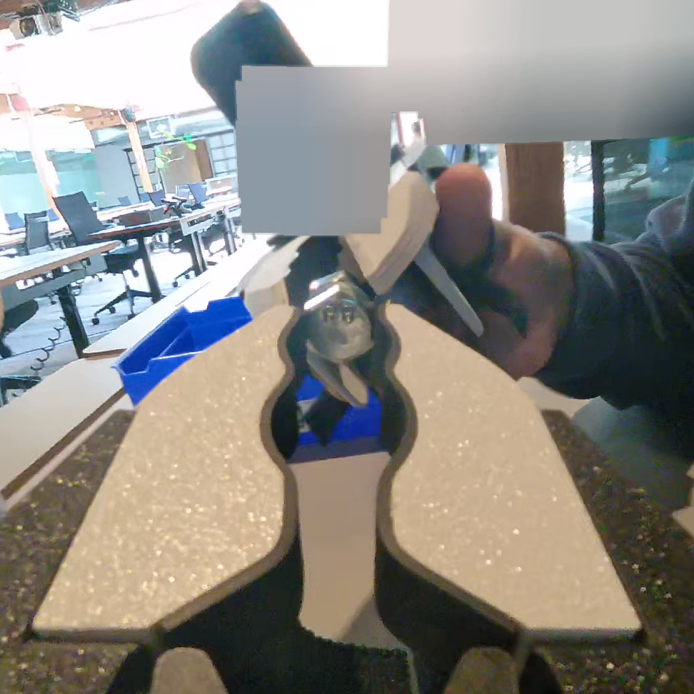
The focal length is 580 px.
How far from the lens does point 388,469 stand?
8.4 centimetres

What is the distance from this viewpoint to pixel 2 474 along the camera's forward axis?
0.548 meters

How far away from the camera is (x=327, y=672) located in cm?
27.1

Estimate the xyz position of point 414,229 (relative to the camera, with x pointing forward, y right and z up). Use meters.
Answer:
(0.160, 0.019, 0.032)

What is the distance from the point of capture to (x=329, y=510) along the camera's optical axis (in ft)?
1.317

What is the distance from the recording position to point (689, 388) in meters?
0.380

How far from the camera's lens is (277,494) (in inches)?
3.06

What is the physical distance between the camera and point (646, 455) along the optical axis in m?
0.393

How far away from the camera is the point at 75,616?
0.204ft

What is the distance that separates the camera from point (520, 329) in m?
0.281
